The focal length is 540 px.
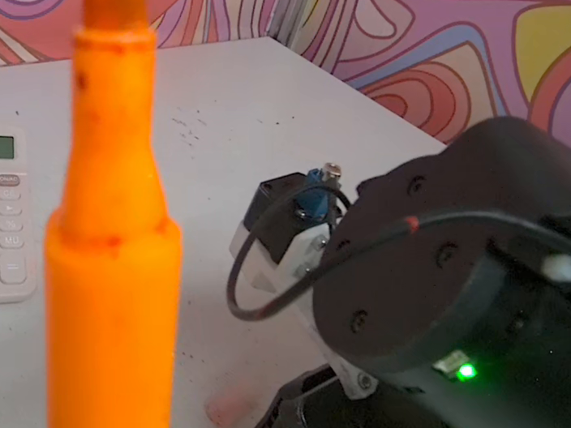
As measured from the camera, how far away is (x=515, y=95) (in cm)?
74.9

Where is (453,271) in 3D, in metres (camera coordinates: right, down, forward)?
(0.034, 0.011, 0.143)

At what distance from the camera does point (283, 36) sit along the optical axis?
0.903 metres

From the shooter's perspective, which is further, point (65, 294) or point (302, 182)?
point (302, 182)

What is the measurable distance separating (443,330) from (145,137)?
10.4 cm

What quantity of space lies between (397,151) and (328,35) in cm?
27.7

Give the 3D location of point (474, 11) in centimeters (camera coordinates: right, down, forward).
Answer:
(21.1, -23.1, 75.3)

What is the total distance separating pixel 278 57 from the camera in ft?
2.631

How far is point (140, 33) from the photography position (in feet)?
0.160

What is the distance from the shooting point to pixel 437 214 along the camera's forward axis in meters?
0.153

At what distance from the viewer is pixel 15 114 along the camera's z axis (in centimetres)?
47.8

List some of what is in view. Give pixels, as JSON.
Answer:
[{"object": "slim orange plastic pen", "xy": [110, 285]}]

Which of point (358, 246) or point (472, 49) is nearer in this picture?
point (358, 246)

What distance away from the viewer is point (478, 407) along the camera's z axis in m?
0.156

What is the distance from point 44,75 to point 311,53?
0.472 meters

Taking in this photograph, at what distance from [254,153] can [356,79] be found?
13.61 inches

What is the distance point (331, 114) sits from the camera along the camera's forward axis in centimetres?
70.7
